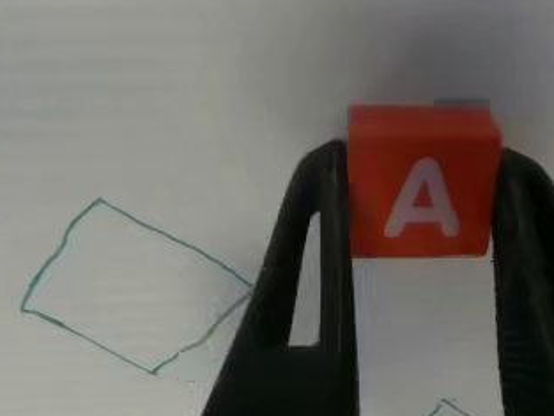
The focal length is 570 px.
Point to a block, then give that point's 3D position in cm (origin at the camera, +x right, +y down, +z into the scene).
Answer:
(422, 202), at (2.9, -0.1, 11.0)

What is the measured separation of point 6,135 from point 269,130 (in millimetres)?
55

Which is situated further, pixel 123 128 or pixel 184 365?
pixel 184 365

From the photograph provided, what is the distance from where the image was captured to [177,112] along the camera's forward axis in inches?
4.83

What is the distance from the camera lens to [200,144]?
0.126 metres

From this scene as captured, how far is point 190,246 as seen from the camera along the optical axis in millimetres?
139

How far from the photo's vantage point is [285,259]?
9.7 centimetres

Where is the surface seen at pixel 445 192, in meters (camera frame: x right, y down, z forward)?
(0.033, -0.003, 0.108)

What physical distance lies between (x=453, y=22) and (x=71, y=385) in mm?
133

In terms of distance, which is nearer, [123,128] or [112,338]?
[123,128]

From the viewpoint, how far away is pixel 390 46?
112mm

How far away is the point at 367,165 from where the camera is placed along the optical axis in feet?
0.356

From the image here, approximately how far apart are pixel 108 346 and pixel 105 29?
8.1 centimetres

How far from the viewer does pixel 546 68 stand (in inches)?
4.37

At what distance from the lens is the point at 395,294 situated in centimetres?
14.2

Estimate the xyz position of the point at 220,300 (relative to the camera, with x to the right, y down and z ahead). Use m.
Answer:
(-0.013, 0.023, 0.146)

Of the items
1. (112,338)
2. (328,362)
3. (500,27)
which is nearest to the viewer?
(328,362)

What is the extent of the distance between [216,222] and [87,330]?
0.047 metres
